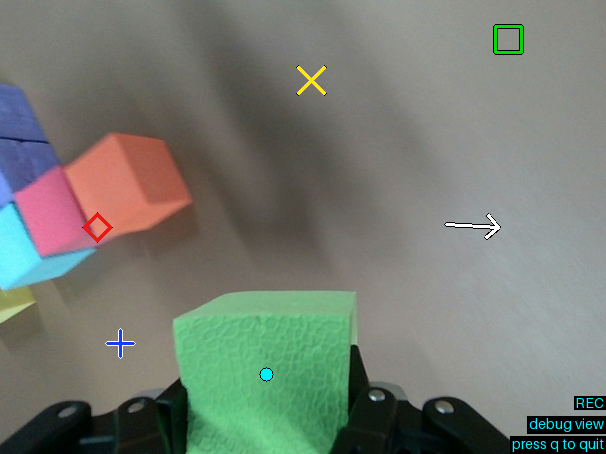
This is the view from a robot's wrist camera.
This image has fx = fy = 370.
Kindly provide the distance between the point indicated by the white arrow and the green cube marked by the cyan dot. Approx. 0.21 meters
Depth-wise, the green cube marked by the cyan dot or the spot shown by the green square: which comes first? The green cube marked by the cyan dot
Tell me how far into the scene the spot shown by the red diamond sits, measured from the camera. Approx. 0.29 meters
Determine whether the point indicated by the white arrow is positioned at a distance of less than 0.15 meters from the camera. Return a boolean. False
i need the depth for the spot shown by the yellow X Approx. 0.29 meters
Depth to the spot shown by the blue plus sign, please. Approx. 0.38 meters
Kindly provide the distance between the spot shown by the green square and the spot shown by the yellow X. Approx. 0.14 meters
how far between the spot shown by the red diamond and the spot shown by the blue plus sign Approx. 0.15 meters
